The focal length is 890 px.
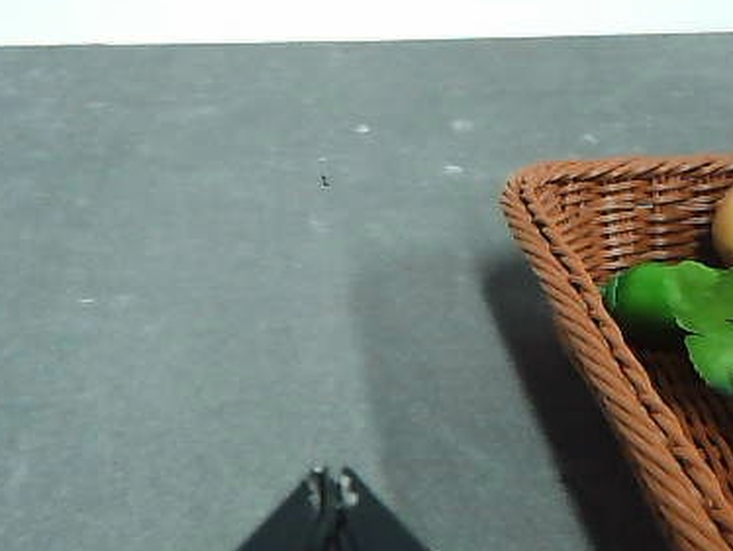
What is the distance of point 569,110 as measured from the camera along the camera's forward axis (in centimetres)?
62.1

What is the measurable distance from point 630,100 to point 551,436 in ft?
1.244

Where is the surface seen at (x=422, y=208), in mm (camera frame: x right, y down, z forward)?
(30, -36, 487)

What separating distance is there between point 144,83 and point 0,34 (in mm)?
149

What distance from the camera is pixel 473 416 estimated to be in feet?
1.097

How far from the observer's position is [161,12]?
73.1 cm

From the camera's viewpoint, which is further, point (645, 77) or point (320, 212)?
point (645, 77)

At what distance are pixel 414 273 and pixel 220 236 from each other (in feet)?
0.343

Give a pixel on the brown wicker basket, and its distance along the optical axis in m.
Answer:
(630, 377), 0.251 m

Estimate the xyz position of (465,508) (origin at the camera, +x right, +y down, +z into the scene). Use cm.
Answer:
(3.3, 7.7, 29.2)

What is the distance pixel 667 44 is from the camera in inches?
29.66

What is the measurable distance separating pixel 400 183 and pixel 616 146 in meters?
0.147

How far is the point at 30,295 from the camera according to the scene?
0.403 metres

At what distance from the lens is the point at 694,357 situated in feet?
0.967

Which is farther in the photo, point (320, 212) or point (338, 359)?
point (320, 212)

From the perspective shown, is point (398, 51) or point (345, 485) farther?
point (398, 51)

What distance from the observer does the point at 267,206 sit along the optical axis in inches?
19.16

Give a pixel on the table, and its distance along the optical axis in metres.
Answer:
(81, 299), 0.401 metres

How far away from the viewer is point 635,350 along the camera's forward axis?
14.03 inches
